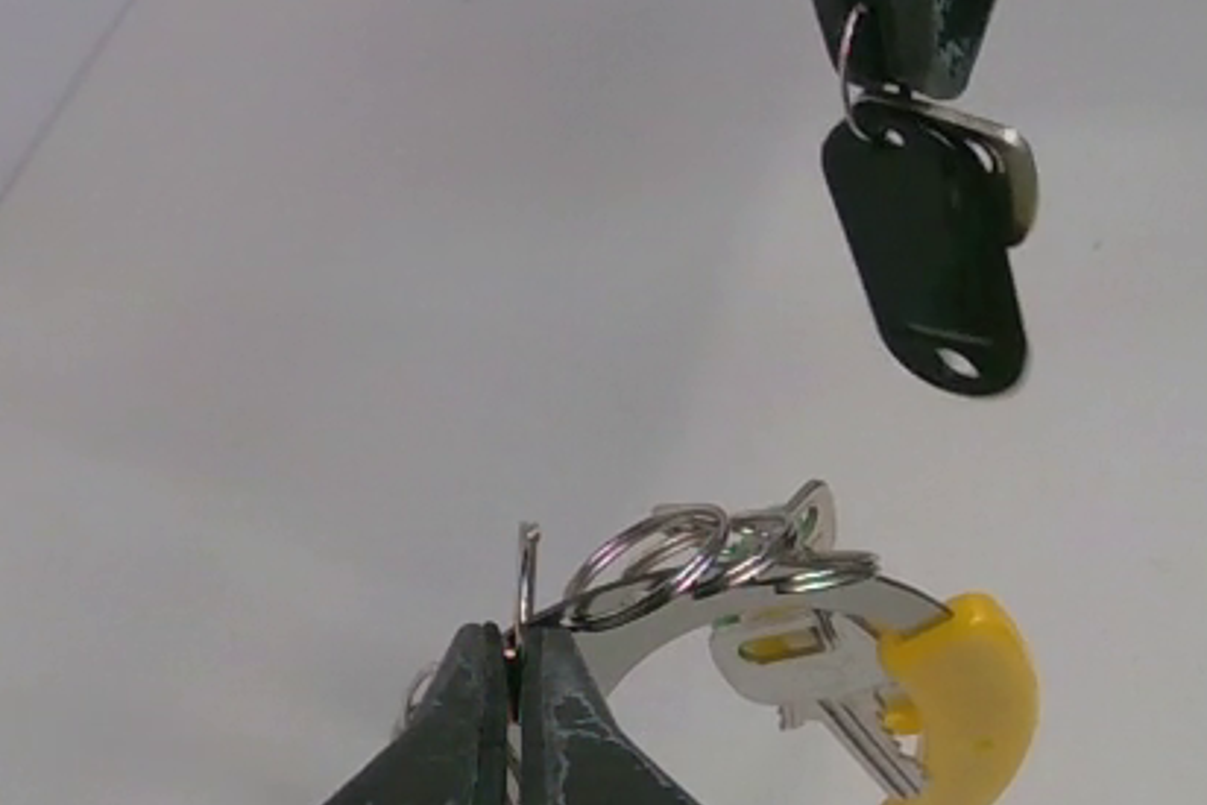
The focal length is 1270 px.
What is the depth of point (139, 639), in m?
0.475
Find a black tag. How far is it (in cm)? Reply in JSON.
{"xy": [915, 191], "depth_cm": 14.7}
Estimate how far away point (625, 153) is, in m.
0.493
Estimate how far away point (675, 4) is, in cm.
52.4
